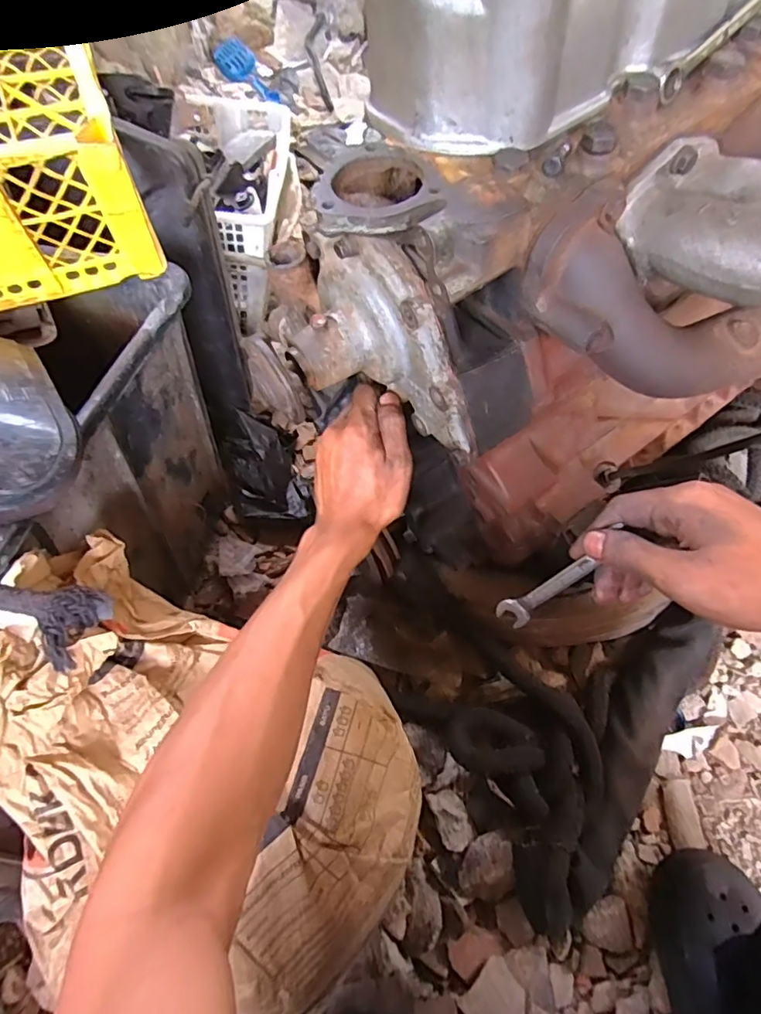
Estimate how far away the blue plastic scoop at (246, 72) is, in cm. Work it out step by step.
Edges: (229, 39), (278, 103)
Physical span ≈ 22.2 cm
Span in the image = √((278 - 229)² + (103 - 39)²) = 81 px
Focal length ≈ 540 px
Distance = focal length × physical span / span in the image = 540 × 22.2 / 81 = 148.0 cm
